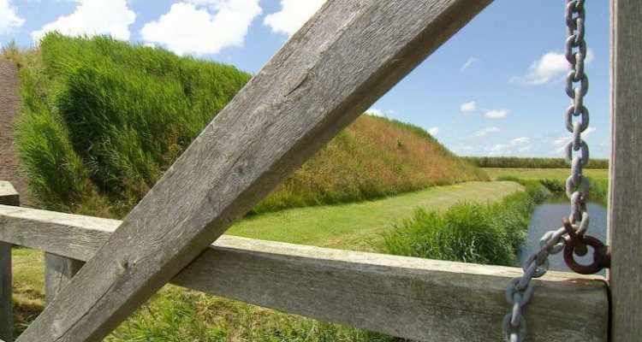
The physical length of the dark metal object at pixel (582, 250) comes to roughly eleven centimetres.
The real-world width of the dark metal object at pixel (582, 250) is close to seven centimetres.
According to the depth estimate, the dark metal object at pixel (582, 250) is ninety-four centimetres from the camera.
